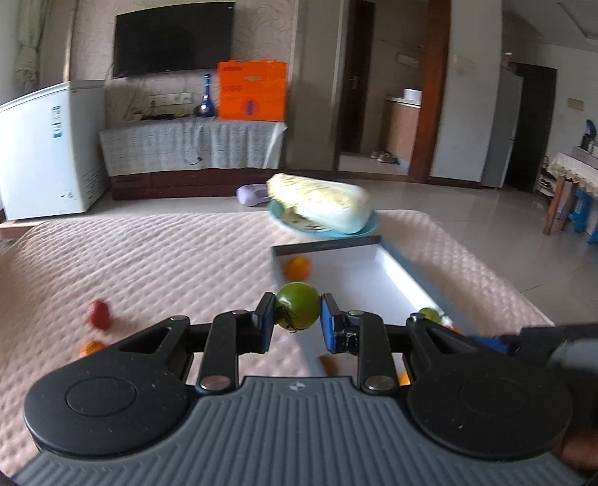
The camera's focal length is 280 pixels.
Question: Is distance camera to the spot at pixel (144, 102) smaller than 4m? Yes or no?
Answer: Yes

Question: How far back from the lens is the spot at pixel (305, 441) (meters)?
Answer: About 0.042m.

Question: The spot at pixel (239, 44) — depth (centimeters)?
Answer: 166.9cm.

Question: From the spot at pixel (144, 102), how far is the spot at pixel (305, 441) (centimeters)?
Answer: Somewhere around 229.6cm.

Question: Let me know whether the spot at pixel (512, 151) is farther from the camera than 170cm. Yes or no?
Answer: Yes

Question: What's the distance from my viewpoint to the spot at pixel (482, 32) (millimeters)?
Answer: I'd estimate 1785mm.

